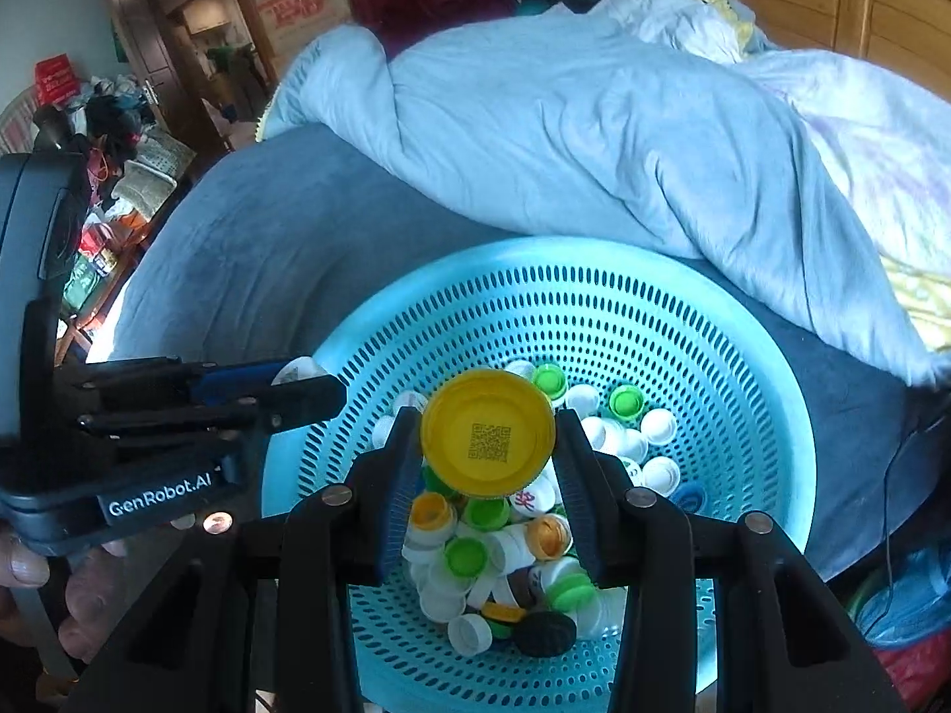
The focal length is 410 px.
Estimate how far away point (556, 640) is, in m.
0.189
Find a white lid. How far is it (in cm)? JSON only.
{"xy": [469, 633], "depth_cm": 19.9}
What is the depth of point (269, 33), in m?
1.238
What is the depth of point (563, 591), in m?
0.207
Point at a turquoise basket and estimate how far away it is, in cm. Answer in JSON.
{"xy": [609, 311], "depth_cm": 33.7}
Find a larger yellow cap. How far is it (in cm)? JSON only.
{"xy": [488, 428], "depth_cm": 11.6}
